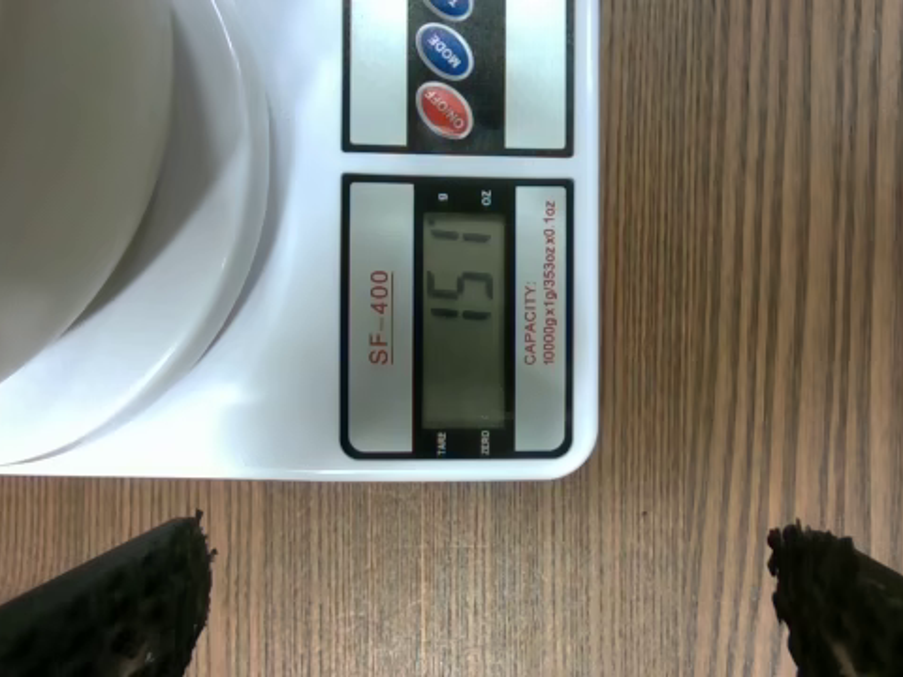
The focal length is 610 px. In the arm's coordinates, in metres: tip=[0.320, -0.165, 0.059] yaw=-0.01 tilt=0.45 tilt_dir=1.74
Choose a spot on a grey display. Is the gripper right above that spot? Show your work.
Grey display: at (465, 290)
Where the gripper would land: (523, 476)
Error right in the image ≈ -0.014 m
Error up in the image ≈ 0.045 m
Image right, in the arm's axes = (cos(yaw), sin(yaw)) = (cos(-0.01), sin(-0.01)) = (1.000, -0.010)
Image up, in the arm's axes = (-sin(yaw), cos(yaw)) = (0.010, 1.000)
Move = error right * image right + error up * image up = -0.014 * (1.000, -0.010) + 0.045 * (0.010, 1.000) = (-0.014, 0.045) m
New position = tip + move = (0.320, -0.165) + (-0.014, 0.045) = (0.306, -0.120) m
Length of the move = sqrt((-0.014)^2 + 0.045^2) = 0.047 m
Lined up (within 0.02 m)? 0.047 >= 0.02, so no
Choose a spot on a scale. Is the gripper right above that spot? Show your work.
Scale: at (337, 330)
Where the gripper would land: (523, 476)
Error right in the image ≈ -0.044 m
Error up in the image ≈ 0.036 m
Image right, in the arm's axes = (cos(yaw), sin(yaw)) = (cos(-0.01), sin(-0.01)) = (1.000, -0.010)
Image up, in the arm's axes = (-sin(yaw), cos(yaw)) = (0.010, 1.000)
Move = error right * image right + error up * image up = -0.044 * (1.000, -0.010) + 0.036 * (0.010, 1.000) = (-0.044, 0.036) m
New position = tip + move = (0.320, -0.165) + (-0.044, 0.036) = (0.276, -0.129) m
Length of the move = sqrt((-0.044)^2 + 0.036^2) = 0.057 m
Lined up (within 0.02 m)? 0.057 >= 0.02, so no
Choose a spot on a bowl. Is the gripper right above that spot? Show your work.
Bowl: at (27, 198)
Where the gripper would land: (523, 476)
Error right in the image ≈ -0.054 m
Error up in the image ≈ 0.050 m
Image right, in the arm's axes = (cos(yaw), sin(yaw)) = (cos(-0.01), sin(-0.01)) = (1.000, -0.010)
Image up, in the arm's axes = (-sin(yaw), cos(yaw)) = (0.010, 1.000)
Move = error right * image right + error up * image up = -0.054 * (1.000, -0.010) + 0.050 * (0.010, 1.000) = (-0.053, 0.051) m
New position = tip + move = (0.320, -0.165) + (-0.053, 0.051) = (0.267, -0.114) m
Length of the move = sqrt((-0.053)^2 + 0.051^2) = 0.074 m
Lined up (within 0.02 m)? 0.074 >= 0.02, so no
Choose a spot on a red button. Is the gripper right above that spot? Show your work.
Red button: at (444, 111)
Where the gripper would land: (523, 476)
Error right in the image ≈ -0.020 m
Error up in the image ≈ 0.089 m
Image right, in the arm's axes = (cos(yaw), sin(yaw)) = (cos(-0.01), sin(-0.01)) = (1.000, -0.010)
Image up, in the arm's axes = (-sin(yaw), cos(yaw)) = (0.010, 1.000)
Move = error right * image right + error up * image up = -0.020 * (1.000, -0.010) + 0.089 * (0.010, 1.000) = (-0.019, 0.089) m
New position = tip + move = (0.320, -0.165) + (-0.019, 0.089) = (0.301, -0.076) m
Length of the move = sqrt((-0.019)^2 + 0.089^2) = 0.091 m
Lined up (within 0.02 m)? 0.091 >= 0.02, so no
